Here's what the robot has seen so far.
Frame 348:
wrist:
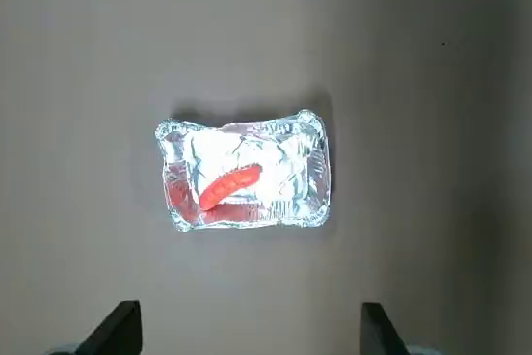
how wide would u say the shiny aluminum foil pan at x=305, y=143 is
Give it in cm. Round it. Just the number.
15
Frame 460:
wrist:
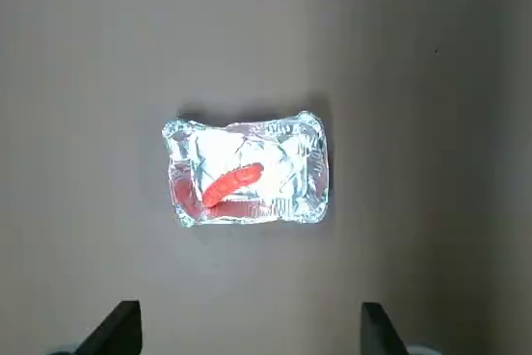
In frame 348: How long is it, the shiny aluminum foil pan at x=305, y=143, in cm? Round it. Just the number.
23
